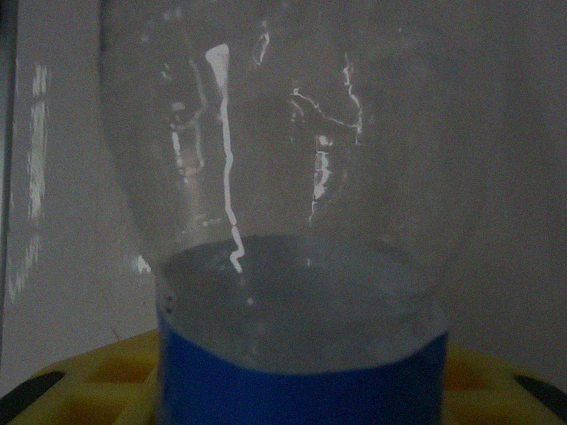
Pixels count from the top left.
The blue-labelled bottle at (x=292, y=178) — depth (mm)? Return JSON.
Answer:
{"result_mm": 171}
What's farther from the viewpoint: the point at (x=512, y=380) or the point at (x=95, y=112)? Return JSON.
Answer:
{"result": "point at (x=95, y=112)"}
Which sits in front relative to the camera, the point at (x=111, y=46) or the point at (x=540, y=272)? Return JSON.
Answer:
{"result": "point at (x=540, y=272)"}
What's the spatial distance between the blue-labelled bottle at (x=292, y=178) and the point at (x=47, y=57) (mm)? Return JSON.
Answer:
{"result_mm": 163}
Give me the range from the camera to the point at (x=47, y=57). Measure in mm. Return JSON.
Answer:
{"result_mm": 201}
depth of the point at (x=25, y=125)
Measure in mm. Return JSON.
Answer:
{"result_mm": 196}
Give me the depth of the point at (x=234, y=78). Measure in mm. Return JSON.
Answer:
{"result_mm": 187}
